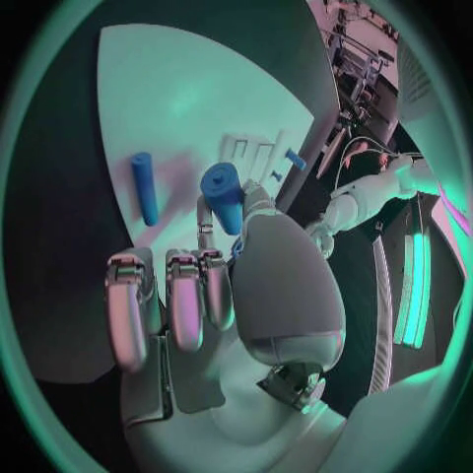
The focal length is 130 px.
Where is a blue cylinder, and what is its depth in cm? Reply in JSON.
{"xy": [142, 167], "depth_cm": 6.9}
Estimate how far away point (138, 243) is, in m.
0.12
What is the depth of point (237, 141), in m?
0.12
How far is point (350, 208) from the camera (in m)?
0.31
